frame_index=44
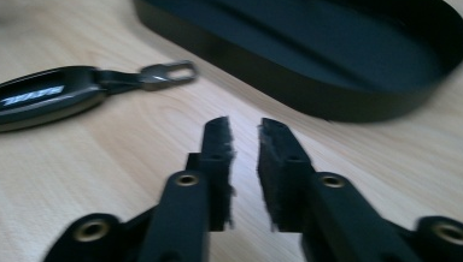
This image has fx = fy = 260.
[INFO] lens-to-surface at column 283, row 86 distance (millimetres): 171
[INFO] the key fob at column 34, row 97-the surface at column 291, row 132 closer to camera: surface at column 291, row 132
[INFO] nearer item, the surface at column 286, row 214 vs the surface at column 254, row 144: surface at column 286, row 214
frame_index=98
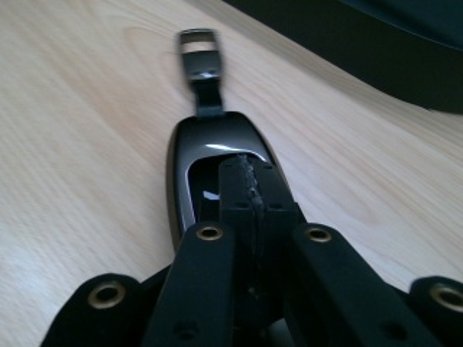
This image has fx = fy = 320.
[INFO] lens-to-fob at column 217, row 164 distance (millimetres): 98
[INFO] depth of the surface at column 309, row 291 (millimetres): 64
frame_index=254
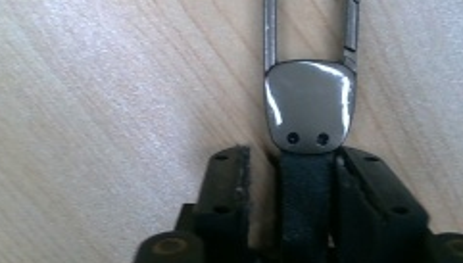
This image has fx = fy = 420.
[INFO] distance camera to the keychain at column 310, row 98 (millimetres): 84
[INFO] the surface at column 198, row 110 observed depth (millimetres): 105
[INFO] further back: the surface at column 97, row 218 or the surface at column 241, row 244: surface at column 97, row 218
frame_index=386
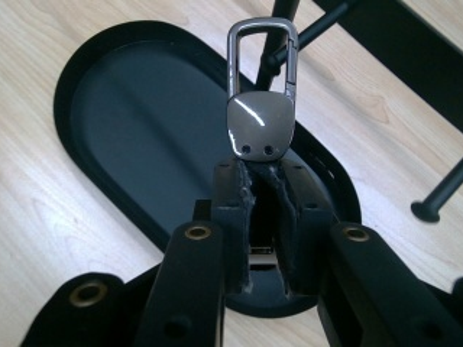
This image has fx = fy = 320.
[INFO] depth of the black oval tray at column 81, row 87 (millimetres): 297
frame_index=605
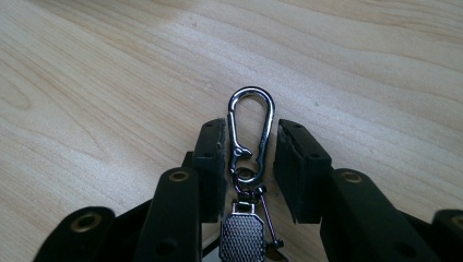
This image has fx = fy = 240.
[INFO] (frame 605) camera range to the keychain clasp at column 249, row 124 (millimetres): 114
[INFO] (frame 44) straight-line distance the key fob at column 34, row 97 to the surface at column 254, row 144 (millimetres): 148
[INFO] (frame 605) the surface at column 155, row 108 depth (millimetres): 116
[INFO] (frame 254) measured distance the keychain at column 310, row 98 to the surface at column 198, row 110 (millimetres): 32
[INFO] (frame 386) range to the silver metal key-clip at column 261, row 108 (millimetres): 104
